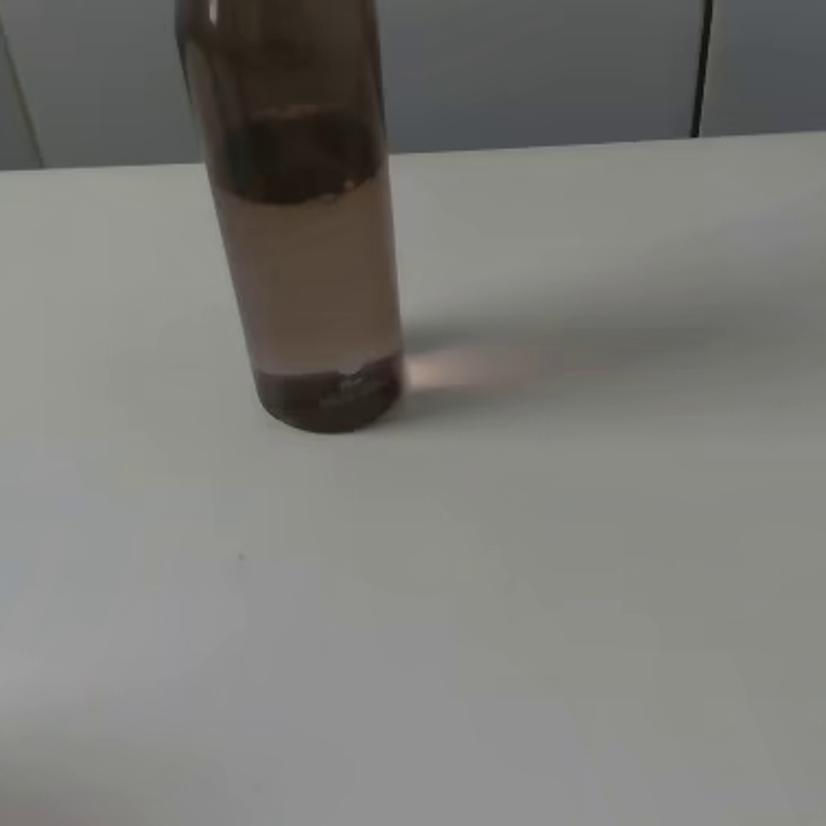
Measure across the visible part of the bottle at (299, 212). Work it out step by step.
True span ≈ 6.4 cm
Edges: (218, 219), (392, 206)
Span in pixels = √((392 - 218)² + (219 - 206)²) = 174 px
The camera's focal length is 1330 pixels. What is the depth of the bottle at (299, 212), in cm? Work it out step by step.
Depth = focal length × true span / span in pixels = 1330 × 6.4 / 174 = 48.9 cm
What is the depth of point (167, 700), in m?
0.451
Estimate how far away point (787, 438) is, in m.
0.528
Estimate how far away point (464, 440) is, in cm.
53.5
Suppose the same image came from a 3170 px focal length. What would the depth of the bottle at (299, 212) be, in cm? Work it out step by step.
Depth = focal length × true span / span in pixels = 3170 × 6.4 / 174 = 116.6 cm
